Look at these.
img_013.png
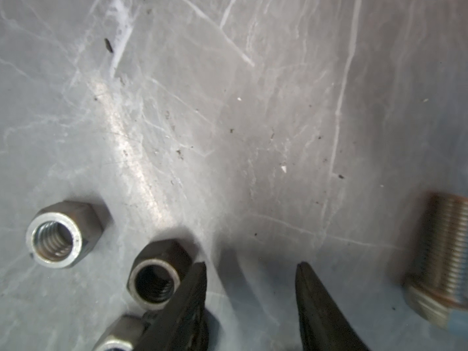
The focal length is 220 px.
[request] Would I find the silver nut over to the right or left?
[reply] Left.
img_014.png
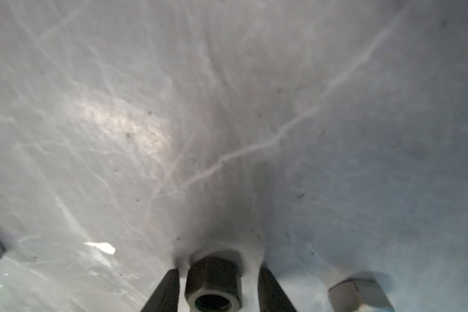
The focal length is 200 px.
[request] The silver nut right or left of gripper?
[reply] Right.
